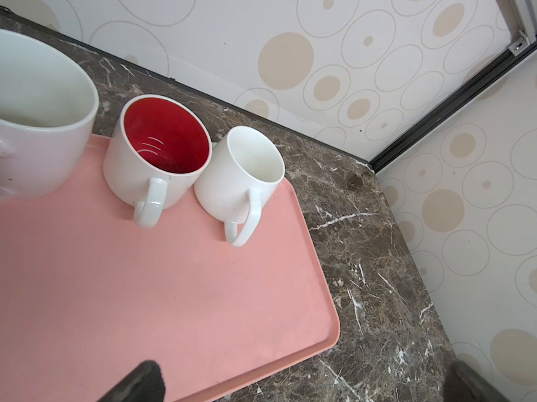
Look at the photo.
As the camera sees it, are both 'the gripper isn't right of the handle at pixel (x=150, y=206)' and 'the handle at pixel (x=150, y=206) isn't left of the gripper' true?
No.

If this image were shown on a transparent display and viewed from its front, is the handle at pixel (x=150, y=206) to the right or left of the white mug at pixel (x=16, y=95)?
Right.

